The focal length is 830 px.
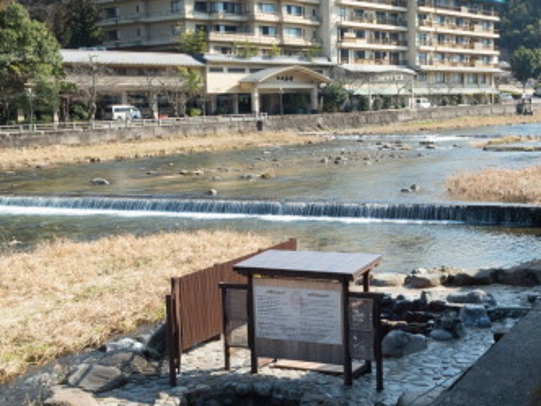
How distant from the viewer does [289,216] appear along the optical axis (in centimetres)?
2588

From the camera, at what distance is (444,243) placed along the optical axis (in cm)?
2024

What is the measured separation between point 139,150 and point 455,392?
43.4 metres

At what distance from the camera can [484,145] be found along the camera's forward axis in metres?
49.4

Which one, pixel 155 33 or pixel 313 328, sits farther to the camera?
pixel 155 33

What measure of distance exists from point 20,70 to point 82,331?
42.9 metres

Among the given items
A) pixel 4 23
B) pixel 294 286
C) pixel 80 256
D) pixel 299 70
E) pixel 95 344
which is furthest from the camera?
pixel 299 70

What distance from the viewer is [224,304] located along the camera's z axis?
33.0 ft

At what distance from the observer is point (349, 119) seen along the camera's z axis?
230ft

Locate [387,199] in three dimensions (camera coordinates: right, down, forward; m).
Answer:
(4.08, -0.11, 28.64)

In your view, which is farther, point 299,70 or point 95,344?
point 299,70

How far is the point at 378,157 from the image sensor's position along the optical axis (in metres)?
44.7

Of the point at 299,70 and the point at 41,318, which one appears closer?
the point at 41,318

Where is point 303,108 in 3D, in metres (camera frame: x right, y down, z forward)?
(3.05, -8.48, 74.35)

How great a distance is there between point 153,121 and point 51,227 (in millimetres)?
31958

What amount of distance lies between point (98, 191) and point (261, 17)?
1804 inches

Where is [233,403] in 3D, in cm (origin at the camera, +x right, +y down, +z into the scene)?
(-40, 220, 908)

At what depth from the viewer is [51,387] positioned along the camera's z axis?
399 inches

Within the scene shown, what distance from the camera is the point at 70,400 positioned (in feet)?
29.9

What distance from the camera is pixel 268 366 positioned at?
998 centimetres

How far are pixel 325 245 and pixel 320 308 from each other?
441 inches

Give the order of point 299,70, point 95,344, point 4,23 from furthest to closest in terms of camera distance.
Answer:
point 299,70
point 4,23
point 95,344

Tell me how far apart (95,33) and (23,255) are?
183ft
